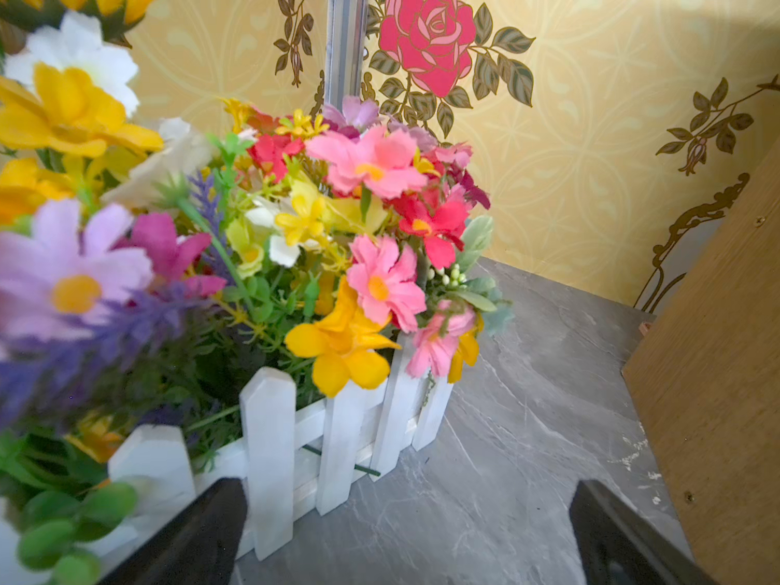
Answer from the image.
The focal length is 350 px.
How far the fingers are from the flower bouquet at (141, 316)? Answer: Around 7.5cm.
